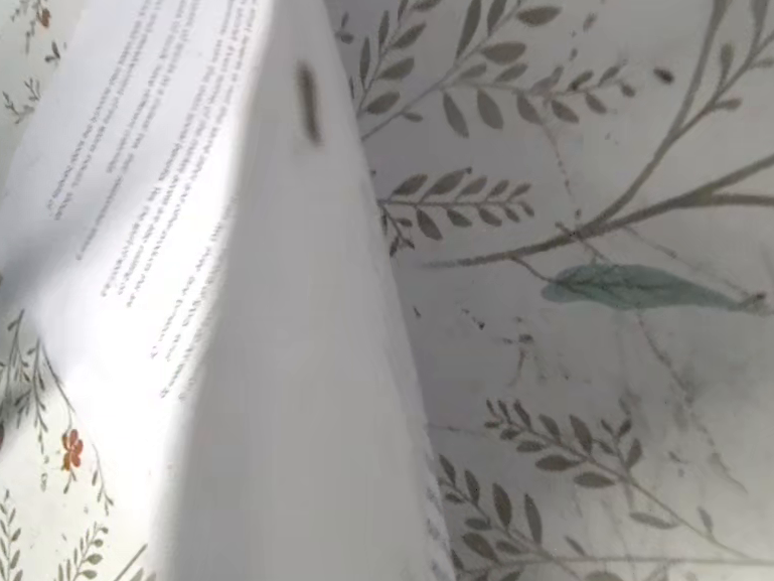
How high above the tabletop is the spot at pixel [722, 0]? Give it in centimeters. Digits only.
0.0
